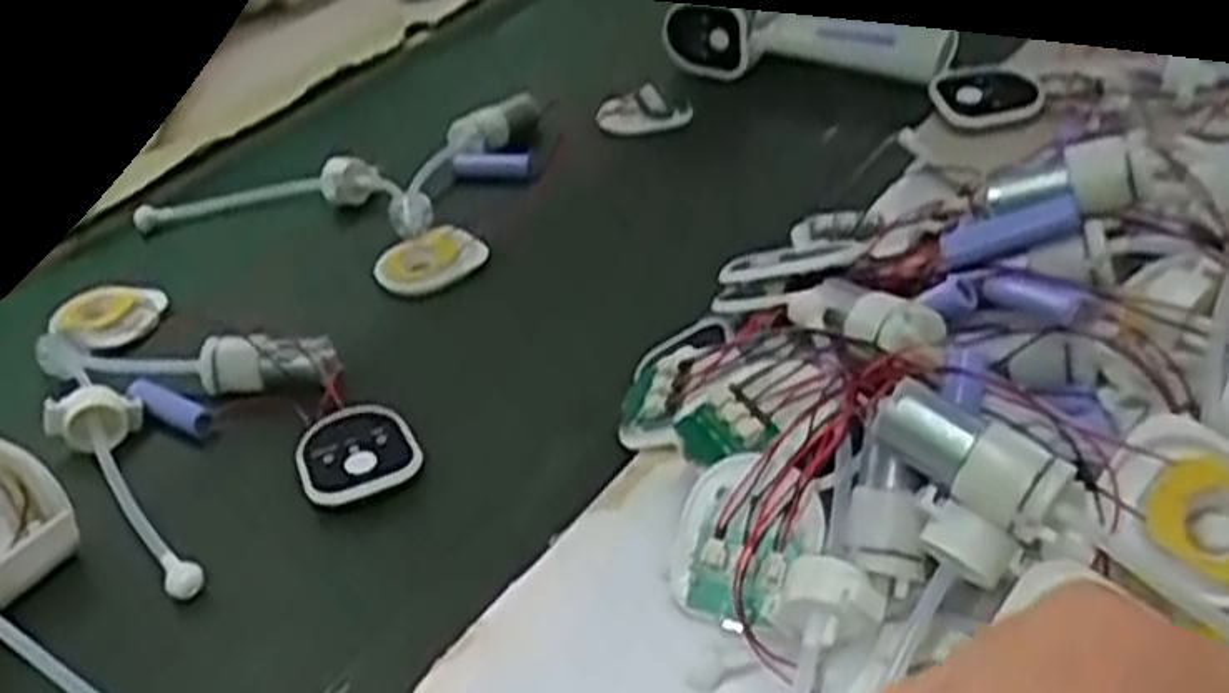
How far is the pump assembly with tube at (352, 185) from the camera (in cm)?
75.2
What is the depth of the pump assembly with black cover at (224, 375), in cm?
59.8
